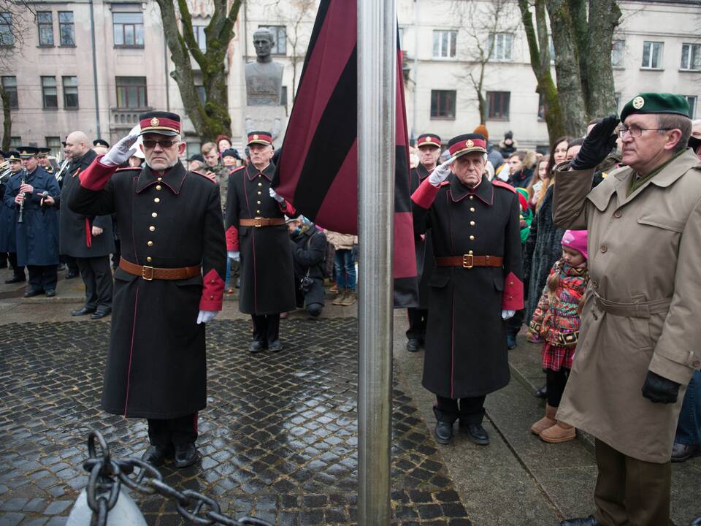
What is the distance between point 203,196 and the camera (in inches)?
146

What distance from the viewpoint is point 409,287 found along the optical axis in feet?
6.85

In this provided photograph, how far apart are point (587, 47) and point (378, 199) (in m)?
9.67

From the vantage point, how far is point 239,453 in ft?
12.6

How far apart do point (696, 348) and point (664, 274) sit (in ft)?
1.11

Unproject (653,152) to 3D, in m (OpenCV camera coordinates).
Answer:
(1.37, -0.50, 2.56)

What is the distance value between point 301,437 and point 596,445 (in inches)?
79.3

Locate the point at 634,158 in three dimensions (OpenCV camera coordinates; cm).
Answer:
(131, -48, 260)

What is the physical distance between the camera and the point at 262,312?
593 centimetres

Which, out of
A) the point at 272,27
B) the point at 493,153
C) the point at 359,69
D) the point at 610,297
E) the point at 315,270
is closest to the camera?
the point at 359,69

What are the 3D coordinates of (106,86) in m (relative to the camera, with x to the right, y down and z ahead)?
(-14.25, -10.29, 32.79)

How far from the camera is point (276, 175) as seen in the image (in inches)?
95.6

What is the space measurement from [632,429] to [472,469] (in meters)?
1.31

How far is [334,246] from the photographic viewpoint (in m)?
8.05

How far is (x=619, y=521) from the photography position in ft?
9.08

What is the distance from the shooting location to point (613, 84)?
381 inches

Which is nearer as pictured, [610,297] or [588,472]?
[610,297]

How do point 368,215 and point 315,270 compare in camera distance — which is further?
point 315,270

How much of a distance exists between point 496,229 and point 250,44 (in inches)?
1252

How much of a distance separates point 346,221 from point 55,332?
586 centimetres

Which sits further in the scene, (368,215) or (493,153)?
(493,153)

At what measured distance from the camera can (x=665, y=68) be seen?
35.8 m

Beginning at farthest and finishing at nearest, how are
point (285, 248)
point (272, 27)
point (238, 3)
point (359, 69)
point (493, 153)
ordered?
1. point (272, 27)
2. point (238, 3)
3. point (493, 153)
4. point (285, 248)
5. point (359, 69)
